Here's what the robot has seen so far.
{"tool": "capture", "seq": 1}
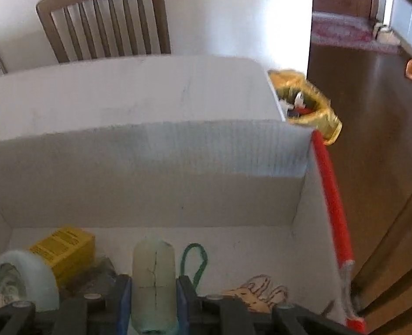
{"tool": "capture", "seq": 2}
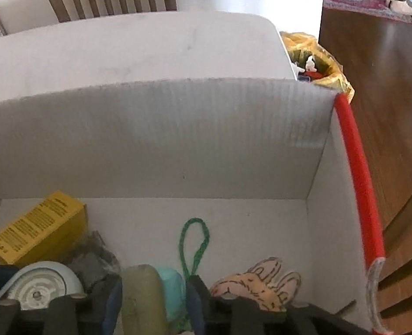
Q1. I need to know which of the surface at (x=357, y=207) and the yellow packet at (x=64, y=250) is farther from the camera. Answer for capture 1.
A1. Looks like the surface at (x=357, y=207).

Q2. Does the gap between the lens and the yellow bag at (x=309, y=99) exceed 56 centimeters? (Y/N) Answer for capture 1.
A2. Y

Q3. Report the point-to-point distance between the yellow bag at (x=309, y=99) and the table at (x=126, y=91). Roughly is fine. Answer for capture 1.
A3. They're about 93 centimeters apart.

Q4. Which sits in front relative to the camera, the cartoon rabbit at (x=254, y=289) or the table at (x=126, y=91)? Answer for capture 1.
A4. The cartoon rabbit, by the look of it.

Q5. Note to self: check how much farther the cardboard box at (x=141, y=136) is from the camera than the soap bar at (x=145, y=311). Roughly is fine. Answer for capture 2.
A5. 4 centimeters, approximately.

